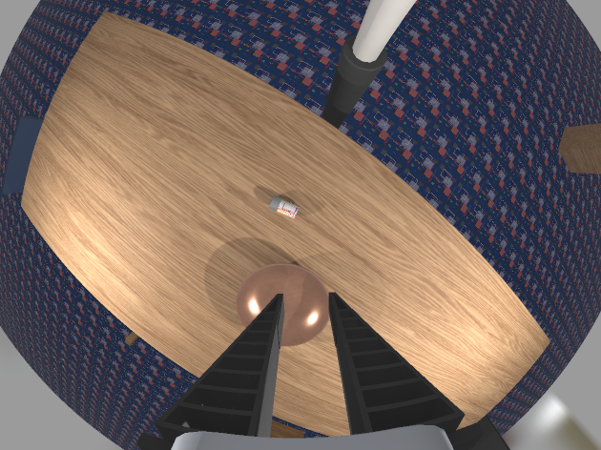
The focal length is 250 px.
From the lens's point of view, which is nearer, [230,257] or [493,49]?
[230,257]

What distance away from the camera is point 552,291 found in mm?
1519

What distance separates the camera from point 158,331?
52.6cm

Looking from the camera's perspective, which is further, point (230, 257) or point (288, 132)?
point (230, 257)

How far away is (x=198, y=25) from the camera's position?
1.200 metres

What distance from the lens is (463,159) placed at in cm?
134.4

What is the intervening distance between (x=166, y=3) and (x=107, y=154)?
1.717 m

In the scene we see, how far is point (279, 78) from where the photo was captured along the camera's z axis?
1.280m

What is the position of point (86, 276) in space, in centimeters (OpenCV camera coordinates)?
(-59.0, 14.2, 50.6)

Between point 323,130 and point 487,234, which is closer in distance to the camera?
point 323,130

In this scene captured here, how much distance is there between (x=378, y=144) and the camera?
1.343 metres

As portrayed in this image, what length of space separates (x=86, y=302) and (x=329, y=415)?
2.202 m

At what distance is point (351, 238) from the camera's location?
1.571 feet

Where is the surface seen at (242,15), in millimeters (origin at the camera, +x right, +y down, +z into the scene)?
(-369, -1347, 1194)

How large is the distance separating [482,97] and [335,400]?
6.288ft

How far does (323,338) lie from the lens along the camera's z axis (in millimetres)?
519

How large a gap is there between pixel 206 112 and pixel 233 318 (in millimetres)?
437
